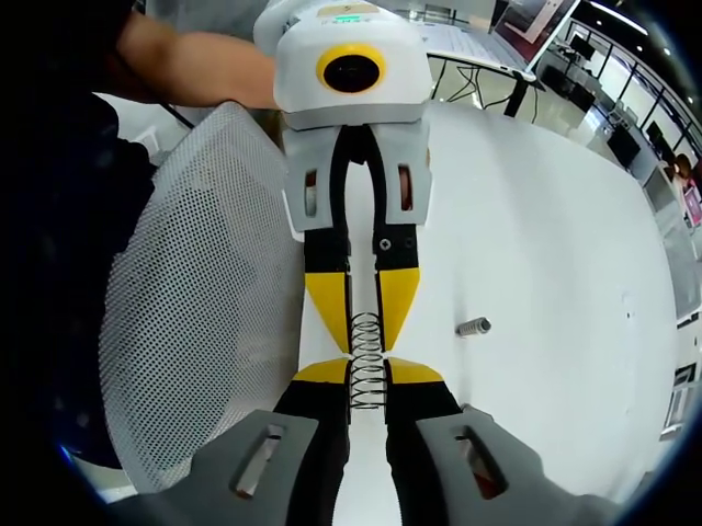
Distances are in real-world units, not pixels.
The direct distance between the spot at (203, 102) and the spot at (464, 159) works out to 37.7 centimetres.
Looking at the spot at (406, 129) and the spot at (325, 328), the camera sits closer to the spot at (406, 129).
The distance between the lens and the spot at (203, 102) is 15.4 centimetres.
